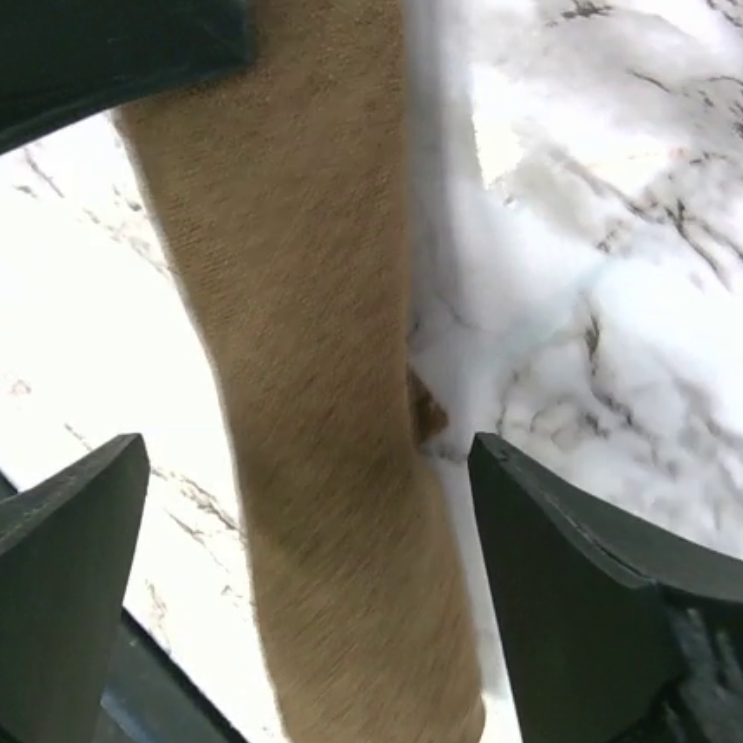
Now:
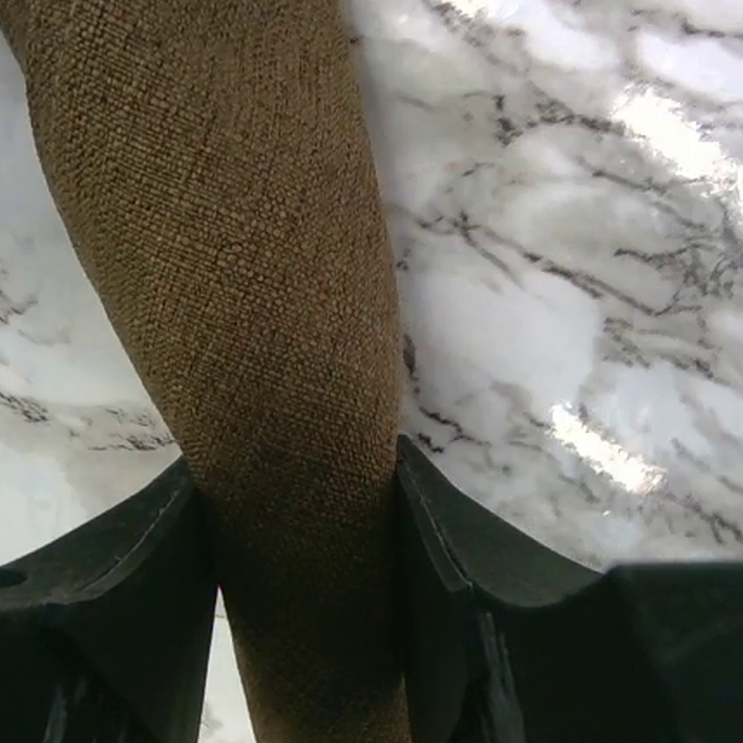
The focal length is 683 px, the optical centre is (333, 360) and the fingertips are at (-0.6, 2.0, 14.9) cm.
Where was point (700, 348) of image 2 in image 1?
out of view
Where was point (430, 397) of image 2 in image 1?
[605, 380]
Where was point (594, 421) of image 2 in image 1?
out of view
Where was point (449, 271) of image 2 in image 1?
[653, 259]
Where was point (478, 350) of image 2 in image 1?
[666, 343]
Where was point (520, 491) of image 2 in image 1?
[683, 492]
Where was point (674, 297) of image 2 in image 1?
out of view
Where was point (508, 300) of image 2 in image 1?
[710, 298]
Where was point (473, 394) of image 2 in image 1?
[652, 385]
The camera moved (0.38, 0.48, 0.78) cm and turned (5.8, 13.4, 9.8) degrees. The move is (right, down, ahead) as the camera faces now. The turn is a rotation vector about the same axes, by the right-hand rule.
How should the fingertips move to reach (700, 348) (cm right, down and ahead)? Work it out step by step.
Same point in image 1: out of view, so can't triangulate
Depth by eye ≈ 13.2 cm
Right of the camera = (x - centre x) * depth / focal length = (700 - 333) * 13.2 / 683 = 7.1 cm
Down from the camera = (y - centre y) * depth / focal length = (348 - 360) * 13.2 / 683 = -0.2 cm
Offset = (right, down, depth) - fingertips = (7.1, -0.2, 13.2) - (-0.6, 2.0, 14.9) = (7.7, -2.2, -1.7) cm
Between the fingers? no
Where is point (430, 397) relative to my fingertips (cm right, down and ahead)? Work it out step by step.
Same point in image 1: (605, 380)
Lens distortion: small
Without the rotation = (605, 380) rotated by (-5.8, -13.4, -9.8) degrees = (439, 415)
Disparity in y = 415 - 397 = 18 px
Pixels from centre = 415 - 360 = 55 px
Depth = (focal length * move down - pixels from centre * move ahead) / disparity = (683 * 0.48 - 55 * 0.78) / 18 = (327.84 - 42.9) / 18 = 284.94 / 18 = 15.8 cm
Right of the camera = (x - centre x) * depth / focal length = (430 - 333) * 15.8 / 683 = 2.2 cm
Down from the camera = (y - centre y) * depth / focal length = (397 - 360) * 15.8 / 683 = 0.9 cm
Offset = (right, down, depth) - fingertips = (2.2, 0.9, 15.8) - (-0.6, 2.0, 14.9) = (2.8, -1.1, 0.9) cm
Between the fingers? maybe
